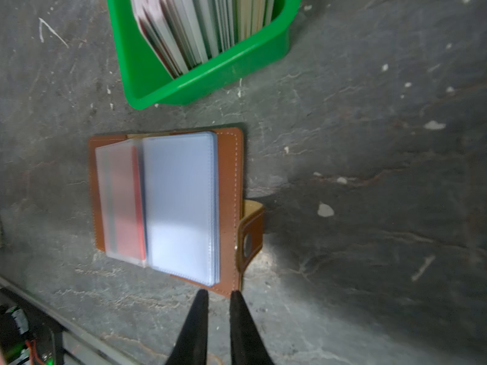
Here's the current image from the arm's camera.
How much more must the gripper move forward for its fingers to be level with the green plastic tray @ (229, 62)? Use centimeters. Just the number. 3.9
